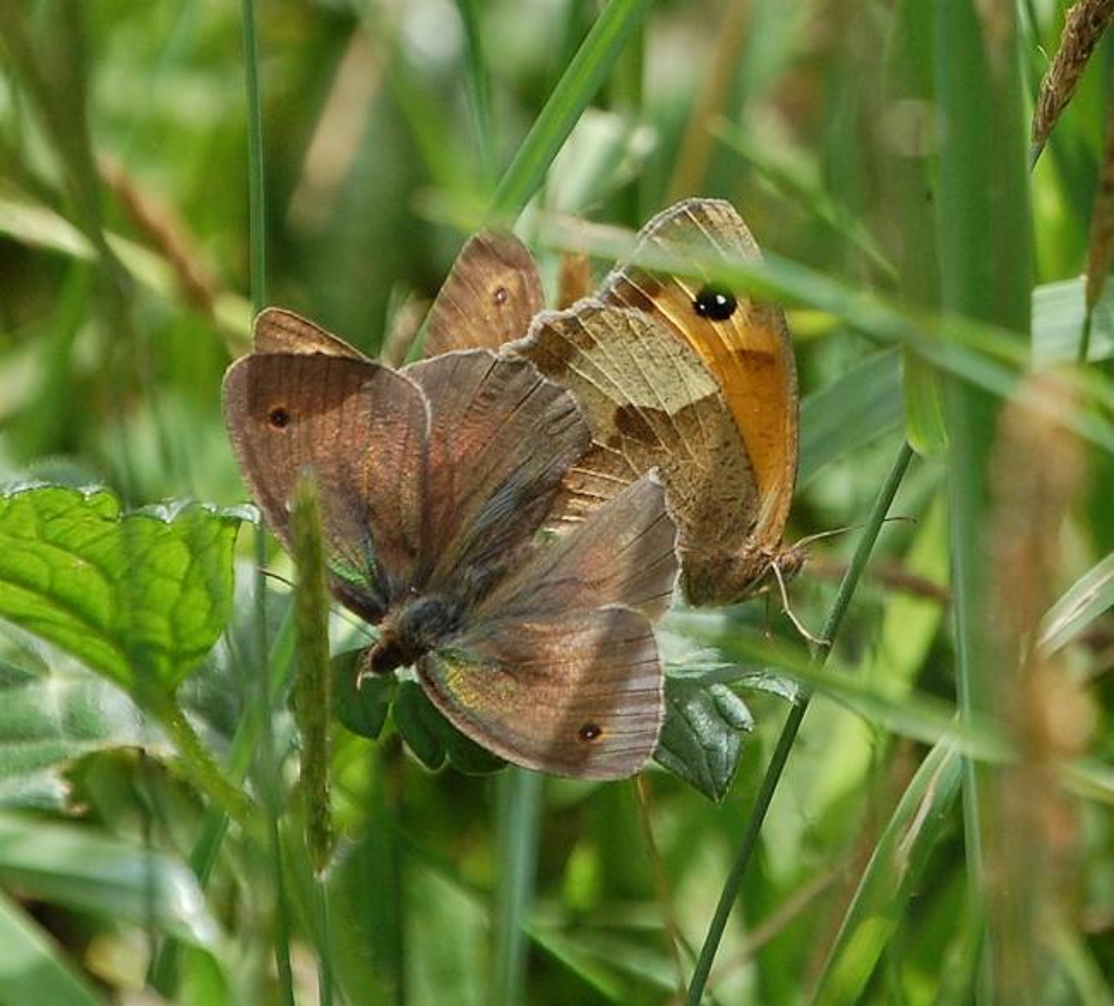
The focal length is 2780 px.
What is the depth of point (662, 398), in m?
0.236
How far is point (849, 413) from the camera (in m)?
0.232
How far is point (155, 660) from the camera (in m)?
0.187
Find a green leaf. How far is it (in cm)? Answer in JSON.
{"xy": [703, 734], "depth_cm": 19.0}
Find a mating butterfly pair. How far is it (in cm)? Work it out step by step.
Position in the image: (523, 463)
Edge pixels: (287, 545), (796, 401)
Size in pixels = sqrt((796 - 287)^2 + (545 - 401)^2) = 529 px
True size: about 3.9 cm
Depth = focal length * true size / size in pixels = 2780 * 3.9 / 529 = 20.5 cm
